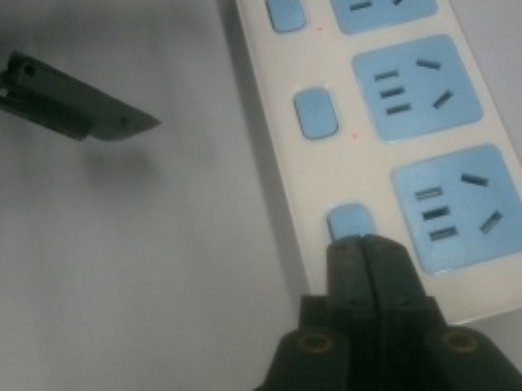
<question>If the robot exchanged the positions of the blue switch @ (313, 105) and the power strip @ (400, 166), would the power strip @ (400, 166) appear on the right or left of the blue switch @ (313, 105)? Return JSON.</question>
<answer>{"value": "left"}</answer>
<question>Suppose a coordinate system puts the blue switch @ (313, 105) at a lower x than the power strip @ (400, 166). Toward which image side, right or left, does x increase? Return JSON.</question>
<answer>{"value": "right"}</answer>
